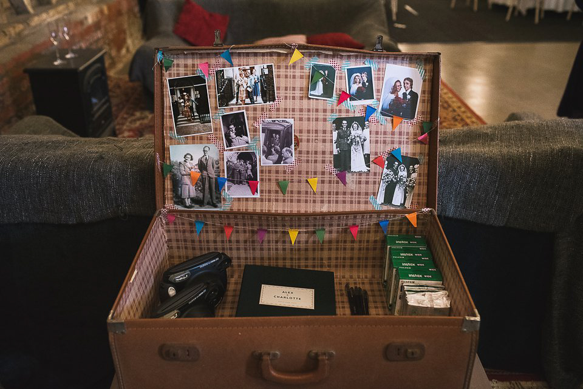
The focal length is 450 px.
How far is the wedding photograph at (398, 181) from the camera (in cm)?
109.2
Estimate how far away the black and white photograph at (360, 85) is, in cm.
105.6
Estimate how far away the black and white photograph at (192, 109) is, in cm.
106.1
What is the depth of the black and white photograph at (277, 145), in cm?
108.0
